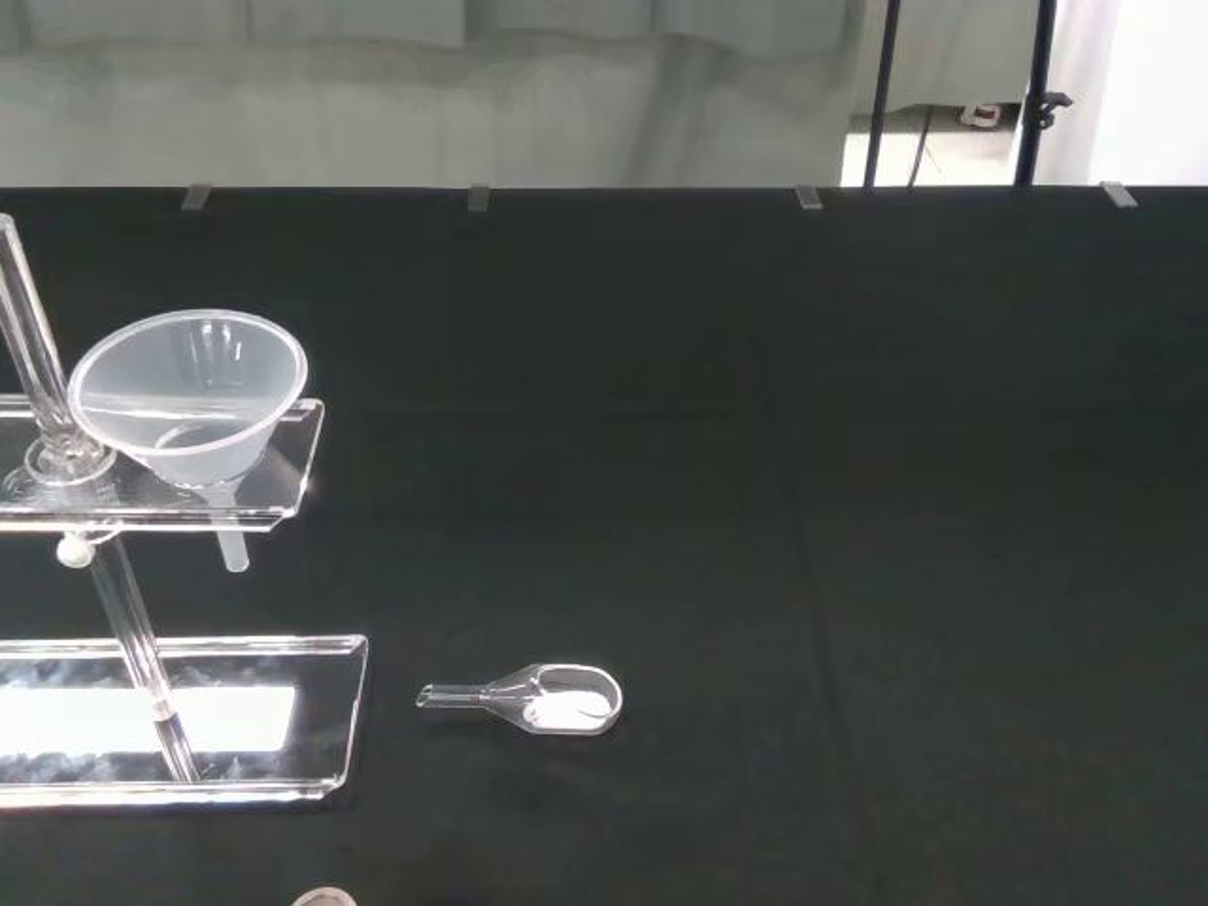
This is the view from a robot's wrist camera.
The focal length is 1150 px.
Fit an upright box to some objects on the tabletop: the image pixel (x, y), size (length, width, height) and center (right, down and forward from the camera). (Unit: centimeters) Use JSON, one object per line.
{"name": "clear plastic scoop", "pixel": [540, 699], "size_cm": [10.4, 2.9, 2.0], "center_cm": [-4.3, 12.9, 59.7]}

